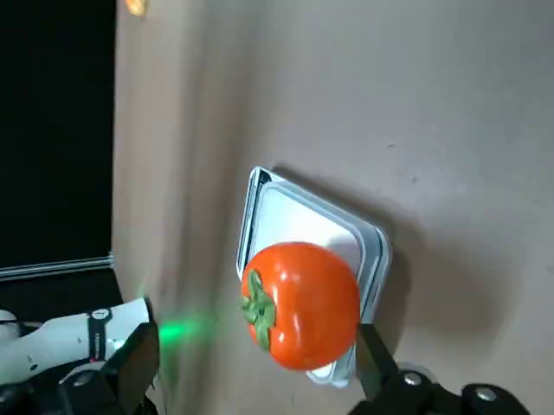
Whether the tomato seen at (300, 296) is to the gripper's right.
yes
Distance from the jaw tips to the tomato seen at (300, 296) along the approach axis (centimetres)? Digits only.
4.4
